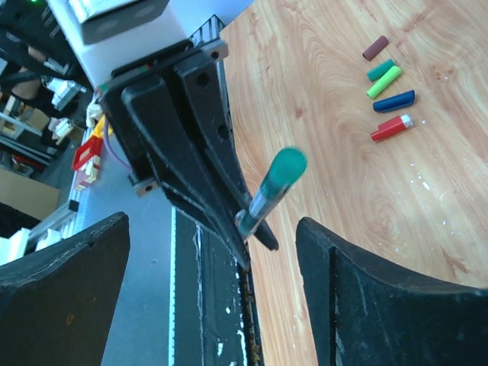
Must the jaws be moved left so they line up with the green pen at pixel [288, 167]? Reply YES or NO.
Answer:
NO
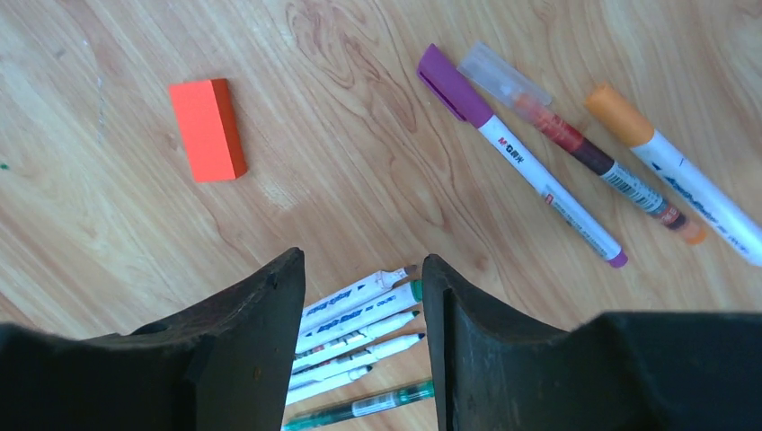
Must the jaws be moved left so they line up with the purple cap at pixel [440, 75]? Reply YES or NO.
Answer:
NO
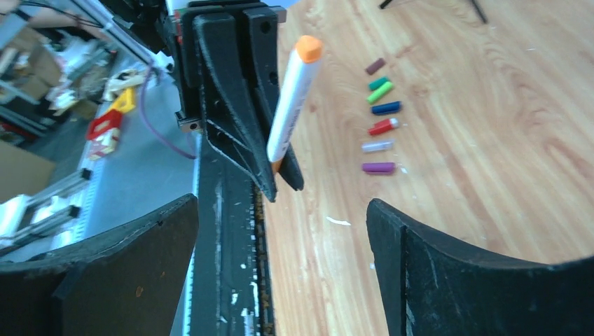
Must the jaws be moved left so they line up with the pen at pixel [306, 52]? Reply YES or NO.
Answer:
NO
